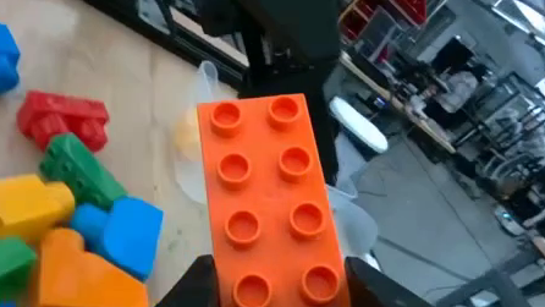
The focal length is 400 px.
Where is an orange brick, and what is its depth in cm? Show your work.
Location: (277, 252)
Opposite edges: (210, 219), (328, 204)
Size in the image = sqrt((328 - 210)**2 + (219 - 204)**2) = 119 px
True size ~ 3.2 cm
Depth = focal length * true size / size in the image = 400 * 3.2 / 119 = 10.8 cm
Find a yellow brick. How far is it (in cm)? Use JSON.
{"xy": [18, 206], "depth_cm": 22.9}
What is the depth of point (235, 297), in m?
0.095
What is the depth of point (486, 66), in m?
5.027
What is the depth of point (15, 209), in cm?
22.6
